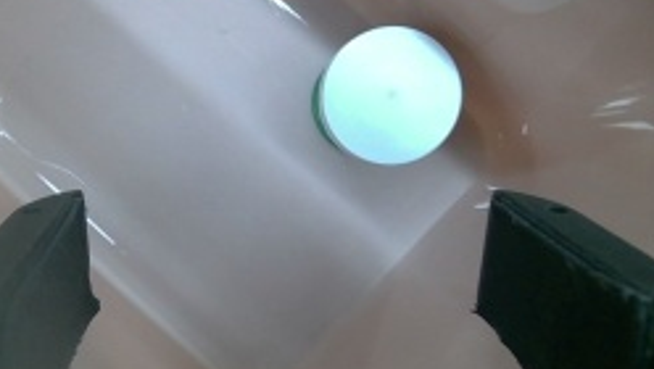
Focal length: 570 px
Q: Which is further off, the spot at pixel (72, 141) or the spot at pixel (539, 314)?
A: the spot at pixel (72, 141)
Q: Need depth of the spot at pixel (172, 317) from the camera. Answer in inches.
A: 8.8 inches
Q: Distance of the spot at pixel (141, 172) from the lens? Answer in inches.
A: 8.6 inches
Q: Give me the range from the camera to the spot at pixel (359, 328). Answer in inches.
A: 9.2 inches
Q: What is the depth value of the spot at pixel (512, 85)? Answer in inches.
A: 7.8 inches
